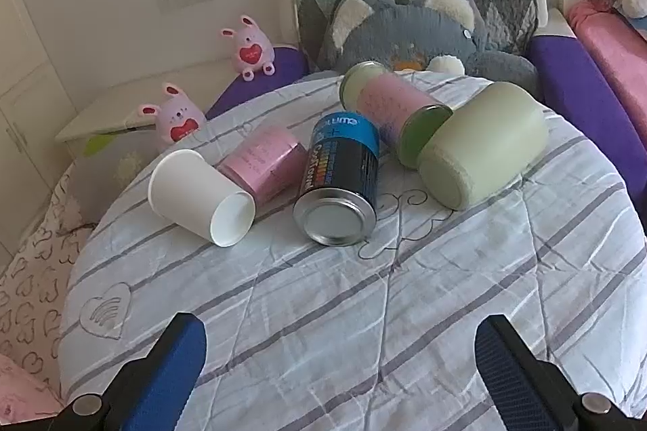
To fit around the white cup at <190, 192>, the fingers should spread 5.8 centimetres.
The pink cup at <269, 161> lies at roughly 37.3 centimetres from the camera.
